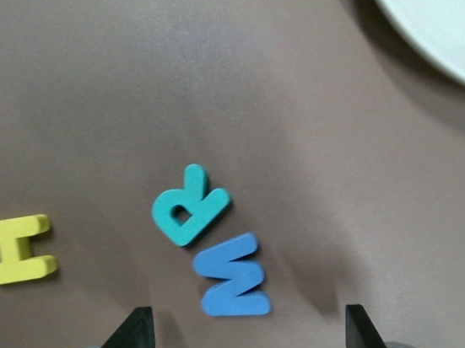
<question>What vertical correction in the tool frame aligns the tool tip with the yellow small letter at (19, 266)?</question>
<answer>Up by 26 millimetres.</answer>
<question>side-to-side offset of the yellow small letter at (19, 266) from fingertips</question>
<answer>Left by 106 millimetres.</answer>
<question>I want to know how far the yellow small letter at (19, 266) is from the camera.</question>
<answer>150 millimetres.</answer>
